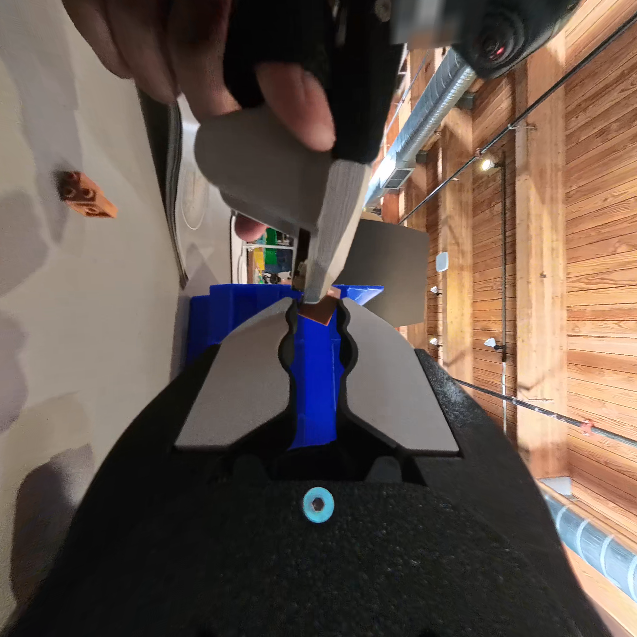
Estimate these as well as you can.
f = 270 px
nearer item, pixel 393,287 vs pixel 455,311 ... Pixel 393,287.
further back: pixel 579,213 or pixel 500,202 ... Pixel 500,202.
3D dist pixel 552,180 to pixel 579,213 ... 38 cm.
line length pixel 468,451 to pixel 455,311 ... 404 cm.
